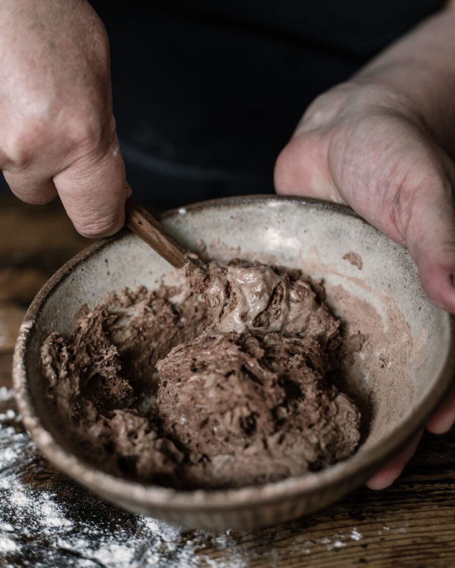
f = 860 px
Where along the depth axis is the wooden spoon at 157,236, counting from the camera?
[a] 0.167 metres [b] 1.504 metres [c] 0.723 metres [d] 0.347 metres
[d]

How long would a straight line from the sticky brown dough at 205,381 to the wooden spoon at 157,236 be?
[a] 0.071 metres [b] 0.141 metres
[a]

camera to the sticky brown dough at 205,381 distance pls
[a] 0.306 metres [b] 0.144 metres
[a]

